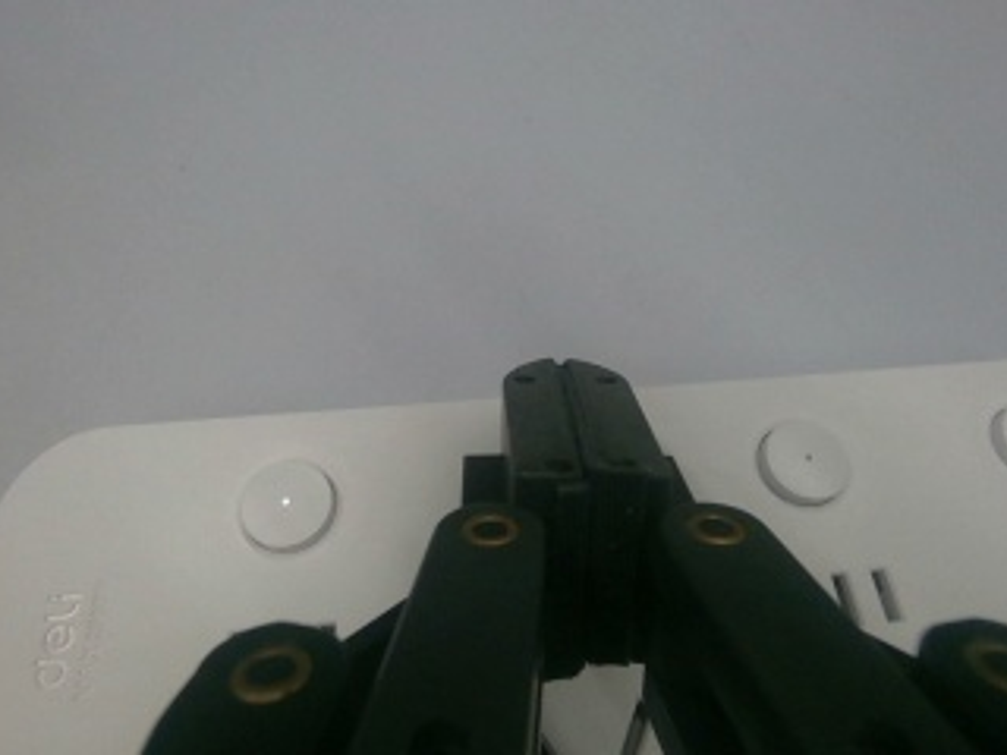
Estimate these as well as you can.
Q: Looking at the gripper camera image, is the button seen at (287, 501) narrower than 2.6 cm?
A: Yes
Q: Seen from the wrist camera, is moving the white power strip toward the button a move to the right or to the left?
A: Left
